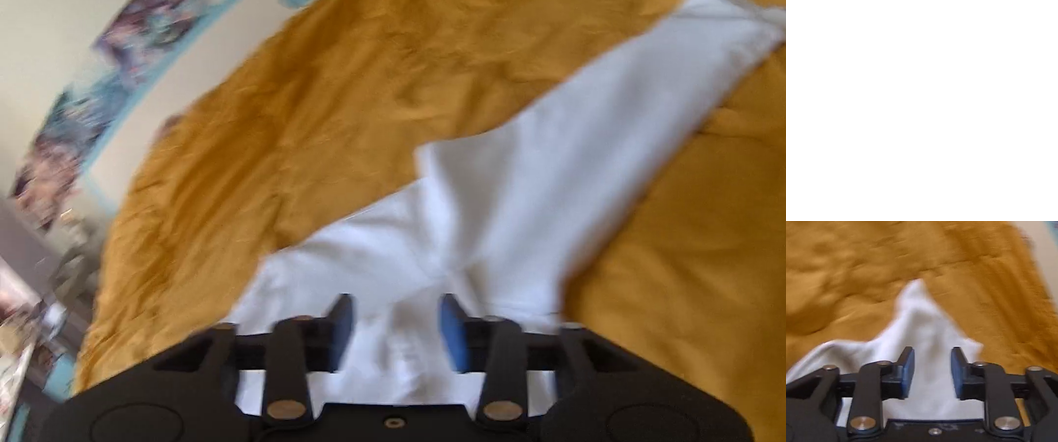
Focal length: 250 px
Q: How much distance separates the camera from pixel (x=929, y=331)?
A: Roughly 38.0 cm.
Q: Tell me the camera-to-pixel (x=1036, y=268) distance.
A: Roughly 94.8 cm.
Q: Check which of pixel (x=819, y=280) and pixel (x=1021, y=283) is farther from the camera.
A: Pixel (x=1021, y=283).
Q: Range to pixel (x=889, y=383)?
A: Roughly 10.5 cm.
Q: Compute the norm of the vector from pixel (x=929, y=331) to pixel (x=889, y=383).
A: Roughly 27.7 cm.
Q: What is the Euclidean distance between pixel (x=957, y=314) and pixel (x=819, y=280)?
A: Roughly 34.2 cm.
